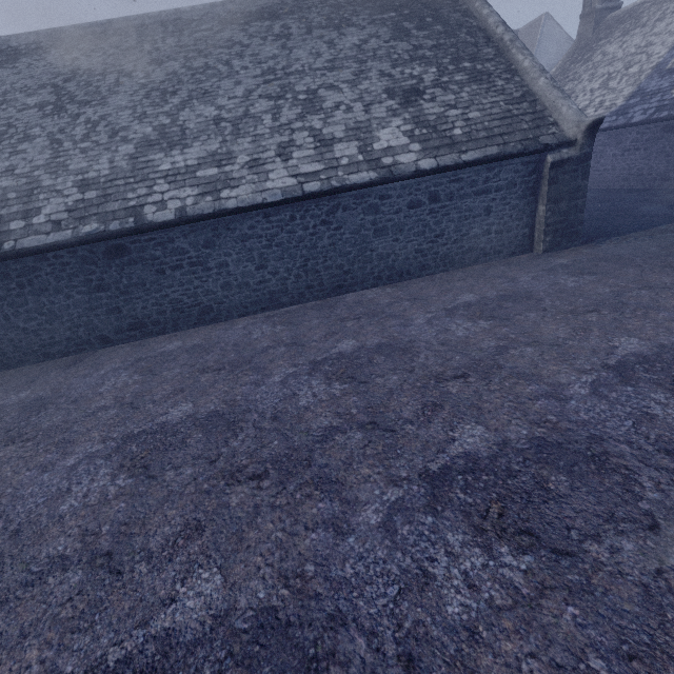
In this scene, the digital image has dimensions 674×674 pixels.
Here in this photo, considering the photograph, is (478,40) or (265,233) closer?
(265,233)

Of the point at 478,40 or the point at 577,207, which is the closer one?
the point at 577,207

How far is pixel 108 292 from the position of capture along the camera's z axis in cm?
880

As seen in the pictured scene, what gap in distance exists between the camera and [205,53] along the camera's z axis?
1065 centimetres

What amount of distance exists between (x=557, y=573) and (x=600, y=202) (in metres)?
17.5

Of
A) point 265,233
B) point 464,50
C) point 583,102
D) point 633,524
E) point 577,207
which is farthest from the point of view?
point 583,102

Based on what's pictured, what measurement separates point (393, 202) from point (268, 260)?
12.2 ft

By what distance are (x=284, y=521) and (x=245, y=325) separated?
20.2ft

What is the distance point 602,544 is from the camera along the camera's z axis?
2.85 metres

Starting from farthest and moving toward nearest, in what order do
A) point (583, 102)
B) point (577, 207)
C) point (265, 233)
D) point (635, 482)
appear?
point (583, 102) → point (577, 207) → point (265, 233) → point (635, 482)

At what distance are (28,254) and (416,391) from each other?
9.42 metres

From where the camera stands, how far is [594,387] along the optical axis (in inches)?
180

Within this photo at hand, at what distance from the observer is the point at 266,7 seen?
1158cm

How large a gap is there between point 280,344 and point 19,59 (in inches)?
527

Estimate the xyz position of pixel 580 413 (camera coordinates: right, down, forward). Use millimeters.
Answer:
(3035, 951, 4195)

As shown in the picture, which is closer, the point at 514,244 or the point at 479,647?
the point at 479,647

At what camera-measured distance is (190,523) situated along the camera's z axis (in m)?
3.76

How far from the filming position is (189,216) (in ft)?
26.9

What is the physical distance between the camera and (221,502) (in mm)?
3939

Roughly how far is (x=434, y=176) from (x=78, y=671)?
10.5 meters

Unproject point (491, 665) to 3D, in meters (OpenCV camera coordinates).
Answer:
(1.06, 2.25, 2.31)

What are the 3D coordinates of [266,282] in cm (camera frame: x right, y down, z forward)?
(-195, -151, 937)

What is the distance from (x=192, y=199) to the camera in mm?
8422
